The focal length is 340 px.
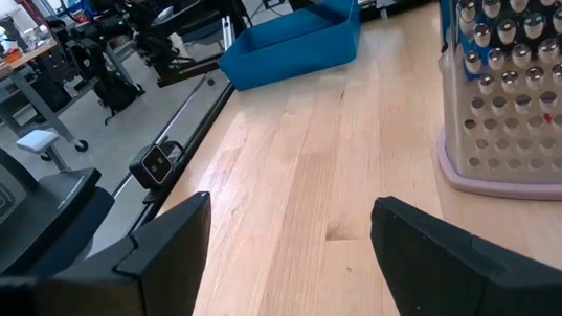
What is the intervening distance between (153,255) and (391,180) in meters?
0.291

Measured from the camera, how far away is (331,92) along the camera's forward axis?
1.661 ft

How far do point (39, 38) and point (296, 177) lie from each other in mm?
3903

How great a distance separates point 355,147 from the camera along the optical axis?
0.384m

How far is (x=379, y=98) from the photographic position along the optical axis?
444 mm

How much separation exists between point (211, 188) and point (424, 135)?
25.2 cm

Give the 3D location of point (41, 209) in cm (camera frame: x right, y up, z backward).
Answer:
(-85.1, -18.4, -115.6)

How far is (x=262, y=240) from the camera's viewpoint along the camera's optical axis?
326mm

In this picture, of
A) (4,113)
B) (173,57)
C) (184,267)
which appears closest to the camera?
(184,267)

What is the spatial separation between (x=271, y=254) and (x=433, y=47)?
0.383m

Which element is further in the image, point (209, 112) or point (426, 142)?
point (209, 112)

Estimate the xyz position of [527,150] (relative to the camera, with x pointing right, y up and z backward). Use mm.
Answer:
(175, 6, -250)

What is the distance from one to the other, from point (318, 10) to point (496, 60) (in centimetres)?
52.7

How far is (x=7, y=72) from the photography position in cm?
278.4

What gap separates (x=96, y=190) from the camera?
1220mm

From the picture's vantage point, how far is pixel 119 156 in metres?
2.850

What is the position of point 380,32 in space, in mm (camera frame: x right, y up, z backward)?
(177, 224, -612)

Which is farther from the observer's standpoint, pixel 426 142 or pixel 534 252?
pixel 426 142

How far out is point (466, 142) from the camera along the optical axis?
0.268m

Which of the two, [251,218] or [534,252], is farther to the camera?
[251,218]

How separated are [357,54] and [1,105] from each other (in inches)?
155.84

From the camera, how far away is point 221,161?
0.469 meters

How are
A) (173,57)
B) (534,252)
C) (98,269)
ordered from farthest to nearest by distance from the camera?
(173,57), (534,252), (98,269)
